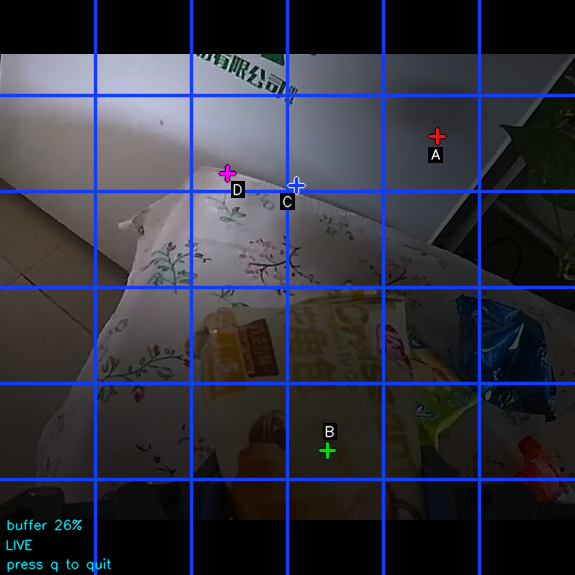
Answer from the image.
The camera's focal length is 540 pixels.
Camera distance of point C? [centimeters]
Its depth is about 45.0 centimeters.
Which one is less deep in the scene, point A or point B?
The closer one is point B.
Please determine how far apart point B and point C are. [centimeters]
~35.2 centimeters
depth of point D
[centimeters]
Estimated at 40.2 centimeters.
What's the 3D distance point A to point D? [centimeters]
Roughly 16.0 centimeters.
